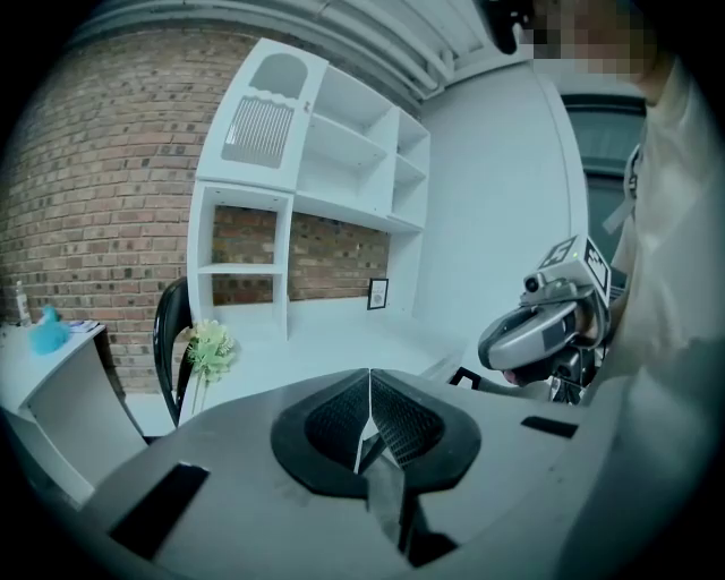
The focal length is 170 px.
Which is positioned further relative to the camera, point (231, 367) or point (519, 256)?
point (519, 256)

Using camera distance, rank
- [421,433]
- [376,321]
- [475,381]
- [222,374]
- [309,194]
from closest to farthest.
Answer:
[421,433], [222,374], [309,194], [475,381], [376,321]

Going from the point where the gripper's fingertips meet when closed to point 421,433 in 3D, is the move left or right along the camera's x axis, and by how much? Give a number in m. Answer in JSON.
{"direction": "right", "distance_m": 0.018}

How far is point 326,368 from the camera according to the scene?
1.470 feet

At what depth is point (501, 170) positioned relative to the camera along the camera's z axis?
533mm

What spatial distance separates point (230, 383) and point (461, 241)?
3.187 ft

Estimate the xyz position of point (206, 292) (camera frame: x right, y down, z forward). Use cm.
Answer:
(-57.2, 1.7, 48.5)

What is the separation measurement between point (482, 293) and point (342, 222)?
78.6 cm

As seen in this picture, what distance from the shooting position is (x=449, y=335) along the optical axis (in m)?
0.76

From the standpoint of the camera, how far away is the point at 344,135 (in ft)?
1.78

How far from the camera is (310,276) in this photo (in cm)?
86.2

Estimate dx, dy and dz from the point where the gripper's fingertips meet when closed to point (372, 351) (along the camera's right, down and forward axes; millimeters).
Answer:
(14, 167, 457)

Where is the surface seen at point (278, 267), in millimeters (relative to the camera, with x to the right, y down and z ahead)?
(-272, -63, 496)

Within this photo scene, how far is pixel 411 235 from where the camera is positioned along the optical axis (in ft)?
3.06

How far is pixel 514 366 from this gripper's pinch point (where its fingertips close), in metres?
0.12

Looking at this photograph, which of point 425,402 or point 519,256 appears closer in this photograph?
point 425,402

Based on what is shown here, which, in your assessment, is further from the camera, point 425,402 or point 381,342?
point 381,342

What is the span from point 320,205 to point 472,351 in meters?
0.91

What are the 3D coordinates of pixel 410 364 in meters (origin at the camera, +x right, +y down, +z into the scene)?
(0.144, 0.245, 0.513)

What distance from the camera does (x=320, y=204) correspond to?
57.7cm

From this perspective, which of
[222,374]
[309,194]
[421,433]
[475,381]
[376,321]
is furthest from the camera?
[376,321]

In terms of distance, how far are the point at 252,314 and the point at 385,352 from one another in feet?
1.87

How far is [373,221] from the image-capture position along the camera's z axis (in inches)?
31.10

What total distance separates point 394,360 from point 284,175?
0.67m

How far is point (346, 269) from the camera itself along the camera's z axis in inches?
38.80

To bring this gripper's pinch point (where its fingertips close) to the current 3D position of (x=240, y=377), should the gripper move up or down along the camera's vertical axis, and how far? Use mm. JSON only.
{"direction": "down", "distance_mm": 168}

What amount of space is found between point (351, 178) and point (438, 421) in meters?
0.99
